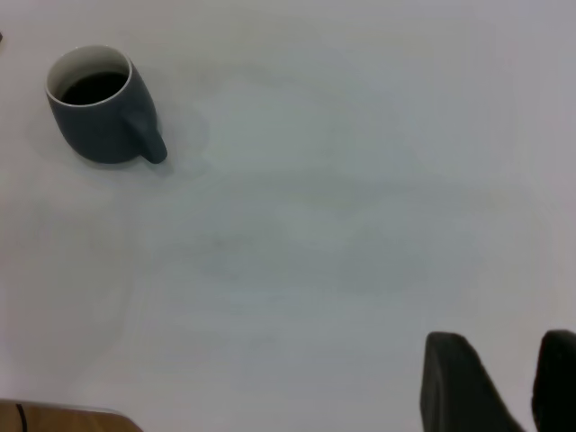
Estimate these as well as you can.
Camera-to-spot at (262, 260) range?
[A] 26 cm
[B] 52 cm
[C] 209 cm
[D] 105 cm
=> [B] 52 cm
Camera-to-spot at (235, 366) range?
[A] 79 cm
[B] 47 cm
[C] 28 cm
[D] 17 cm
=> [B] 47 cm
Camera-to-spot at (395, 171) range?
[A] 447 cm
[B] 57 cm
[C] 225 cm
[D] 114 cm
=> [B] 57 cm
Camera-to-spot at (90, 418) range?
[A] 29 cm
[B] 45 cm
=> [B] 45 cm
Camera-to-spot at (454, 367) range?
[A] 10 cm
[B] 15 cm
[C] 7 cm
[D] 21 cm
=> [A] 10 cm
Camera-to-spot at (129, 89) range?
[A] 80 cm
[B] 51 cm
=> [B] 51 cm
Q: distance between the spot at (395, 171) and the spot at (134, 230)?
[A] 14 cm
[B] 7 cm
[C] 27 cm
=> [C] 27 cm
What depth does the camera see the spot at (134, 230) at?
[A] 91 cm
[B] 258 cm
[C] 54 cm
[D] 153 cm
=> [C] 54 cm
